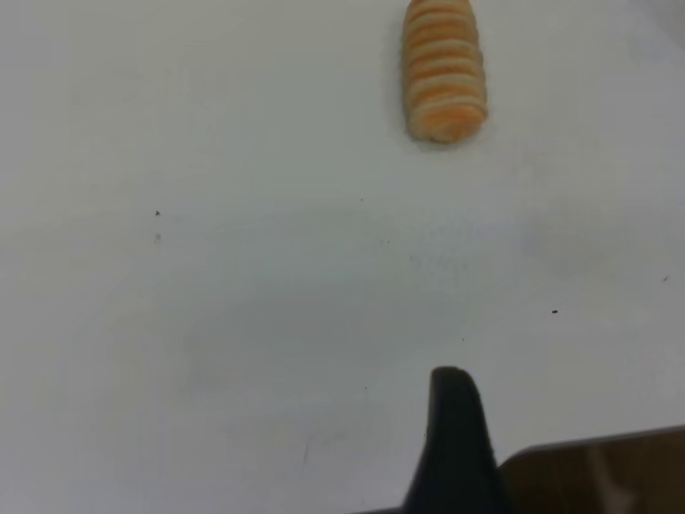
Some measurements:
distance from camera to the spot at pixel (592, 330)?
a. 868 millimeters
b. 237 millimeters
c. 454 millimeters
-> c
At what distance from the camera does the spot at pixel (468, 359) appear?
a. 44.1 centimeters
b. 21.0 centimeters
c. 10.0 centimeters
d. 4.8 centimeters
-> a
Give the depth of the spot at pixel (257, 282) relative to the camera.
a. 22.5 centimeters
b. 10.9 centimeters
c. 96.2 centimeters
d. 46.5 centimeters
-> d
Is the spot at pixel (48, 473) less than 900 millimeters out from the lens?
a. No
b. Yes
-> b
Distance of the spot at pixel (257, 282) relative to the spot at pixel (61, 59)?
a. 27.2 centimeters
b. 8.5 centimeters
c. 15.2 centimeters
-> a
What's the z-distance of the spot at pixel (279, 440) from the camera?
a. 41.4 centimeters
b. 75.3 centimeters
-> a
